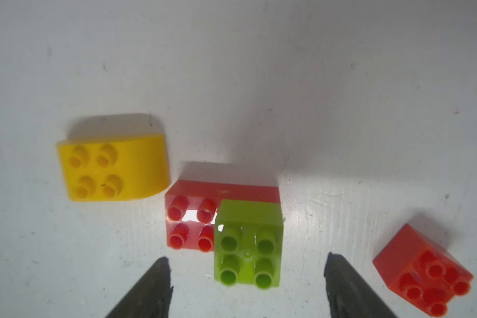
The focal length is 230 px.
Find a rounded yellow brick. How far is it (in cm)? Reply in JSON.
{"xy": [112, 167], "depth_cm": 12.5}
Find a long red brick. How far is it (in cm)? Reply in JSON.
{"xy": [192, 220], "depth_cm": 12.7}
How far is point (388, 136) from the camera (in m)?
0.13
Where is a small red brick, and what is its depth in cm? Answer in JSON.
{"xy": [422, 277], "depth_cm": 12.5}
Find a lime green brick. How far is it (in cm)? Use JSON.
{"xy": [248, 243], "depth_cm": 10.8}
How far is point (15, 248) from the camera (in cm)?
16.4
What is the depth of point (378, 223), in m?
0.14
